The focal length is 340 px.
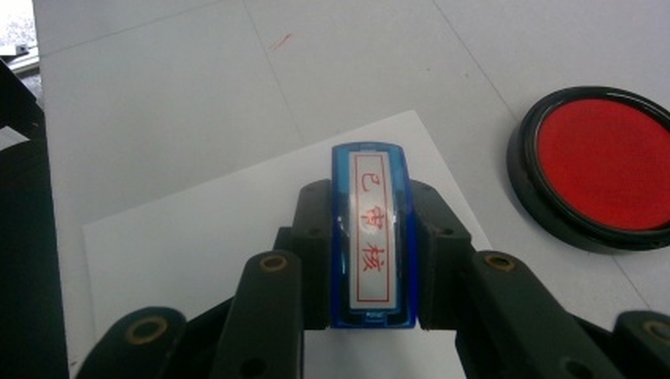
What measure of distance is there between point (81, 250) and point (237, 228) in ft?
0.205

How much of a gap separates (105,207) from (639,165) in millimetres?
212

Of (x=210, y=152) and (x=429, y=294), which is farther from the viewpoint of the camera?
(x=210, y=152)

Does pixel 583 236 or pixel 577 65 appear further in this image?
pixel 577 65

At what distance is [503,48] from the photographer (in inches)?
6.56

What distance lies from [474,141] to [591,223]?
5.3 cm

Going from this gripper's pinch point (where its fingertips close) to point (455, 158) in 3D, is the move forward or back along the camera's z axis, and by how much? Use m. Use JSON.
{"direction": "forward", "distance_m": 0.034}

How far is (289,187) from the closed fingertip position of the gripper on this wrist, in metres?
0.042

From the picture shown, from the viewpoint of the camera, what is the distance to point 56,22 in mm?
179

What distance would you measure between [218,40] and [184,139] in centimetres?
5.7

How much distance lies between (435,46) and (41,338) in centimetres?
20.6

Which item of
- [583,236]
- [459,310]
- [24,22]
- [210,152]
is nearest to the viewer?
[459,310]

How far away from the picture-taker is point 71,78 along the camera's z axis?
166 millimetres

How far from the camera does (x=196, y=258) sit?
13.3cm

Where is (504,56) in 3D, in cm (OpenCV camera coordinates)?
(8.2, -6.4, 16.5)

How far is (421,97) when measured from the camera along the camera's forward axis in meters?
0.157

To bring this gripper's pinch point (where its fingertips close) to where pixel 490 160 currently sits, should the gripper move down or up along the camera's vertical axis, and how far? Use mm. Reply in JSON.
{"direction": "up", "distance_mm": 19}

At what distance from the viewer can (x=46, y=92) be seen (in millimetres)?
163

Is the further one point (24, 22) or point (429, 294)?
point (24, 22)

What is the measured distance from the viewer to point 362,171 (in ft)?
0.236

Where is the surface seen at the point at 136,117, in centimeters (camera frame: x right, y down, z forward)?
(-9.1, -3.3, 15.7)

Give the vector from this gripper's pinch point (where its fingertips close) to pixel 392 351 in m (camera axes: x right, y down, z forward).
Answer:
(0.012, 0.050, 0.008)

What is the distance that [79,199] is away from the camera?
14.3 centimetres

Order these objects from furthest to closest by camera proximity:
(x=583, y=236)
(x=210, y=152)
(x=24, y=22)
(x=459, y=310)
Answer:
(x=24, y=22)
(x=210, y=152)
(x=583, y=236)
(x=459, y=310)

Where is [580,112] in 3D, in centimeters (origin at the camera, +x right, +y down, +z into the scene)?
(10.0, -3.1, 13.8)

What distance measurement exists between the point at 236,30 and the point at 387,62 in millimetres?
79

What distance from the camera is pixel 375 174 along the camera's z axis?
0.235 ft
